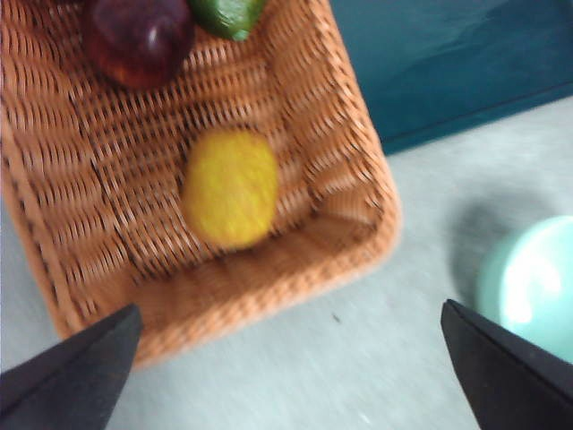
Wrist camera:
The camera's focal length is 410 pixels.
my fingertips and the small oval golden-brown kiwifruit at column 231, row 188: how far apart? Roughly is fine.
12 cm

